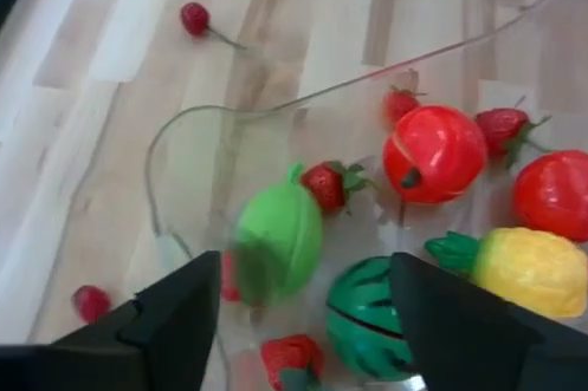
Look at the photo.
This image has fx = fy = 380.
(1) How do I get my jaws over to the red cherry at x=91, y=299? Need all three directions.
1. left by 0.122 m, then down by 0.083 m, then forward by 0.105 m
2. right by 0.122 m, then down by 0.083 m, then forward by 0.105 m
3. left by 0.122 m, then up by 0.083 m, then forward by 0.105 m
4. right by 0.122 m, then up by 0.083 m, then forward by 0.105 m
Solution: 1
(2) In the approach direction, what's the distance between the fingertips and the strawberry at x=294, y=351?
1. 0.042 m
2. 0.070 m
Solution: 2
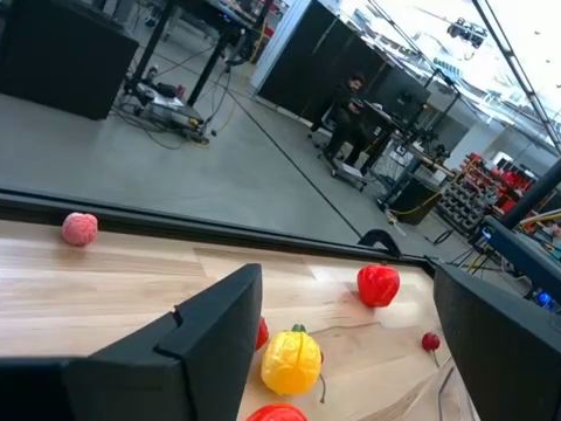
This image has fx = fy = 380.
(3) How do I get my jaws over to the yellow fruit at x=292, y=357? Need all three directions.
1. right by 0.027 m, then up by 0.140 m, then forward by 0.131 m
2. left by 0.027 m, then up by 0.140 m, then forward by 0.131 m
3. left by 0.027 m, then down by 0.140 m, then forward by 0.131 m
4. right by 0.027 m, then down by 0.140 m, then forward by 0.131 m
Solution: 3
